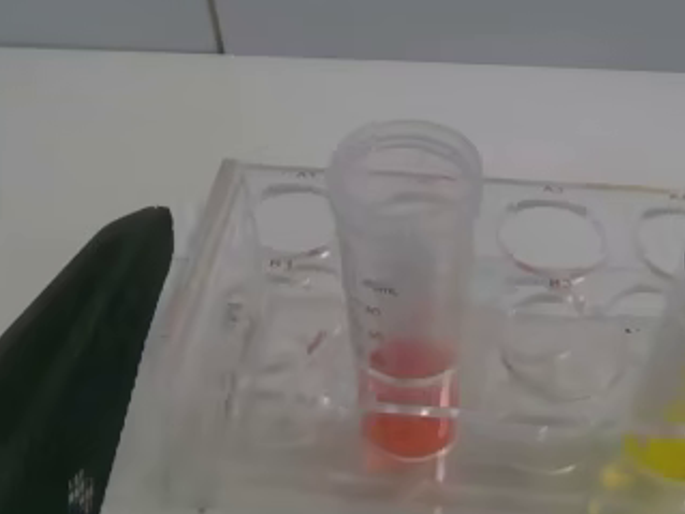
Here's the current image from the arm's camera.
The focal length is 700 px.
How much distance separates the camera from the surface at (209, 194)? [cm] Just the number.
32
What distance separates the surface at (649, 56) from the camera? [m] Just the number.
0.36
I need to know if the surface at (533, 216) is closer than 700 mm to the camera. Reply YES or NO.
YES
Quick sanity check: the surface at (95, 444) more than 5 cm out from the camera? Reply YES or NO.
YES
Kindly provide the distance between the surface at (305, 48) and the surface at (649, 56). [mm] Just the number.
183
